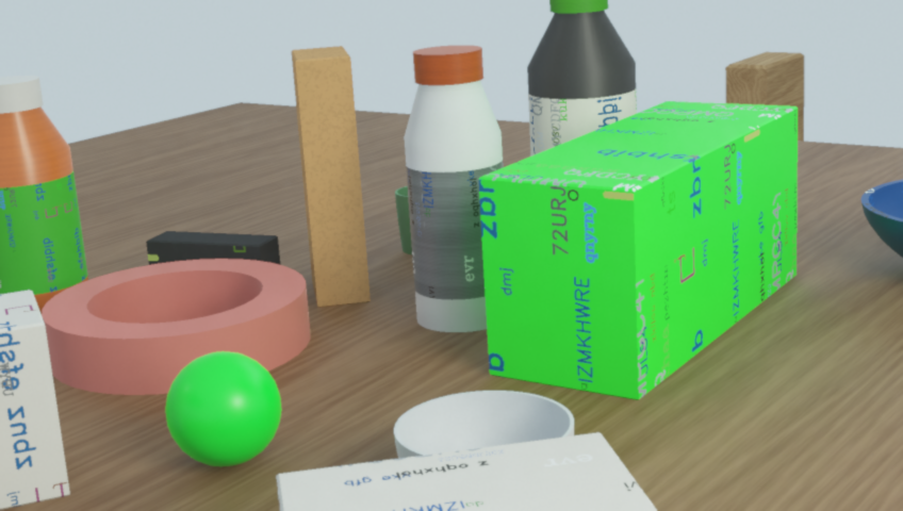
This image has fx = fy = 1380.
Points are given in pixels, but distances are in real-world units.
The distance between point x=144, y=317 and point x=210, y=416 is 189 mm.
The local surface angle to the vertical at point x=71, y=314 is 90 degrees.
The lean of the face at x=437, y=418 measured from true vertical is 7 degrees.
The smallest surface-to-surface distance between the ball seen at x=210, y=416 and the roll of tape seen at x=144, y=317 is 57 mm.
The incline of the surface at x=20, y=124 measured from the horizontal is 63 degrees.
